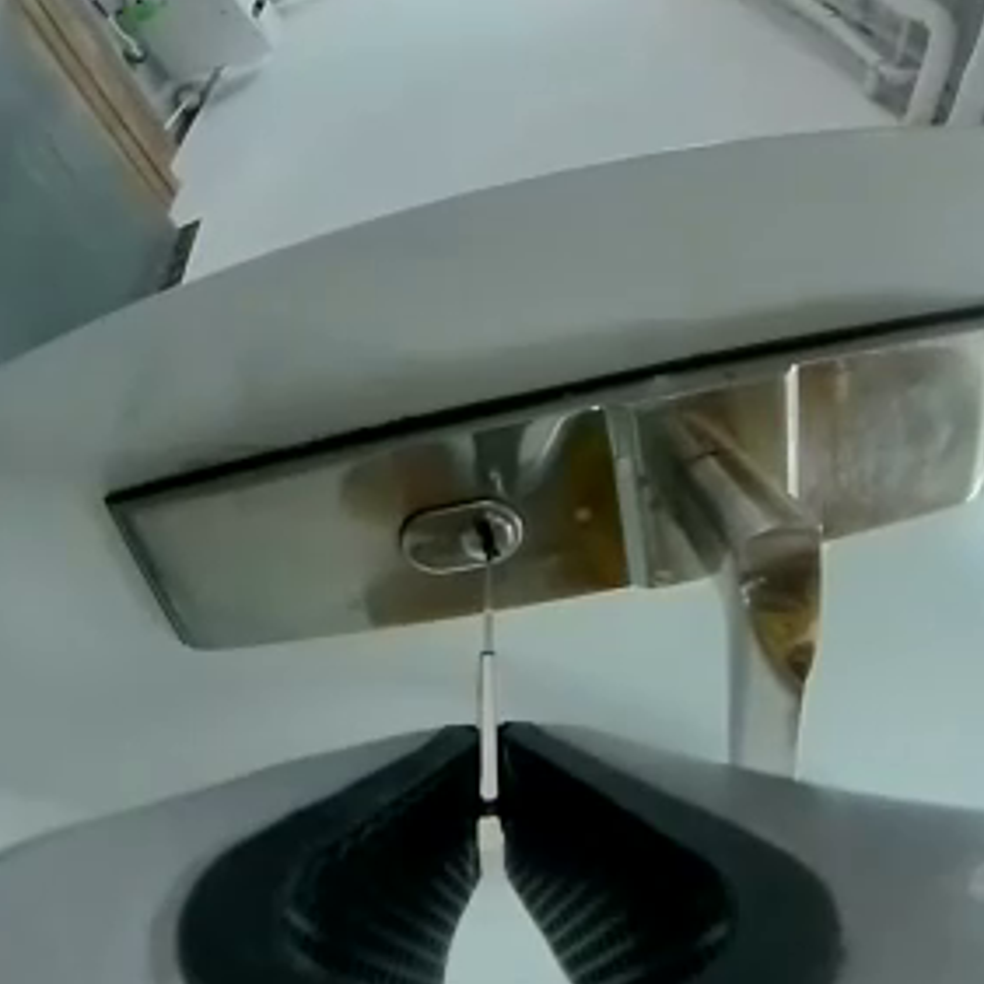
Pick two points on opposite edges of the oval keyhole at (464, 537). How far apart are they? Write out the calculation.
True size ≈ 3.7 cm
Opposite edges: (400, 546), (525, 529)
Size in pixels = sqrt((525 - 400)^2 + (546 - 529)^2) = 126 px
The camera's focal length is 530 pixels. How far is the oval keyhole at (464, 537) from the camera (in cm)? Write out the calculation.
Depth = focal length * true size / size in pixels = 530 * 3.7 / 126 = 15.6 cm
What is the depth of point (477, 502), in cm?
14.8
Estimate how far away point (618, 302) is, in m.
0.13
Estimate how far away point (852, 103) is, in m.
1.34
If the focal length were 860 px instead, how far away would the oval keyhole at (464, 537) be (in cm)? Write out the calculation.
Depth = focal length * true size / size in pixels = 860 * 3.7 / 126 = 25.3 cm
